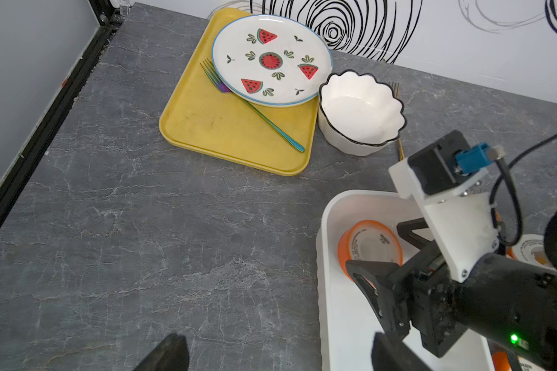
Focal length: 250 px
> Horizontally speaking, is the yellow tray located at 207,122 right of the tool tip? (yes/no)
No
> what's the side-to-side gap from the fingers to the orange-flanged white sealing tape spool located at 368,241
Roughly is fine.
Right 107 mm
> Camera frame question: should the TCP go up or down to point at the yellow tray?
Up
